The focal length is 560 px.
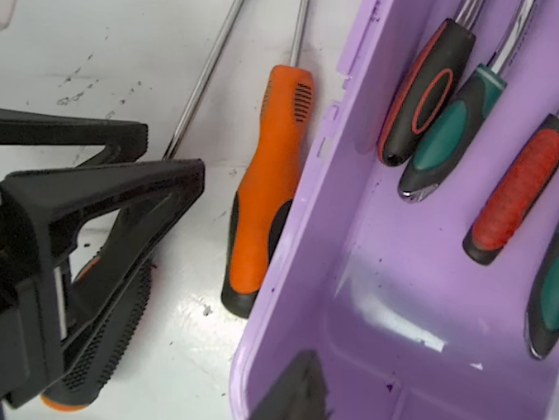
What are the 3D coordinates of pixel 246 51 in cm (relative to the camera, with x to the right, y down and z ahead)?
(-1.6, -7.2, 27.9)

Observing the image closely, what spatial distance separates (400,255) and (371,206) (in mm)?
24

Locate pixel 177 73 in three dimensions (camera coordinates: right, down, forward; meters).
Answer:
(-0.047, -0.064, 0.293)

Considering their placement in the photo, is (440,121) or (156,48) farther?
(156,48)

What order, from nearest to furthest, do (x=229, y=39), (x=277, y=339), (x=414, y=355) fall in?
(x=277, y=339)
(x=414, y=355)
(x=229, y=39)

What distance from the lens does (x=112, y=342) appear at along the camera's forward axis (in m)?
0.286

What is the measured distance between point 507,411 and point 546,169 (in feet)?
0.332

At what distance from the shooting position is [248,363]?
0.209 m

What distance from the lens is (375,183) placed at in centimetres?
25.9

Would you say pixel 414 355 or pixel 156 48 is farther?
pixel 156 48

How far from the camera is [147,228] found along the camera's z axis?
249mm

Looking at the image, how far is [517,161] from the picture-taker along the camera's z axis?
222 millimetres

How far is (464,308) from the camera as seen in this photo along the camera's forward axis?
9.84 inches

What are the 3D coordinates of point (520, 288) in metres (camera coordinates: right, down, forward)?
(0.105, 0.034, 0.240)

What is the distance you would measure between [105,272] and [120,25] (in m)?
0.123

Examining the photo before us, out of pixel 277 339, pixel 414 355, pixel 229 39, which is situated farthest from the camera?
pixel 229 39

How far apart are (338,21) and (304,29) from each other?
0.055 feet

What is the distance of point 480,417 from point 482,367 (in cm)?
2.0

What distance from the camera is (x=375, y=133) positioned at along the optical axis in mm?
233

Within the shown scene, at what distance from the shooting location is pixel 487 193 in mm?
241

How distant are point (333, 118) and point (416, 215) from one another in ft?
0.267

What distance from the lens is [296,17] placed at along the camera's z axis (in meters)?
0.269

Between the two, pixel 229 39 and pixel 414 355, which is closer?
pixel 414 355
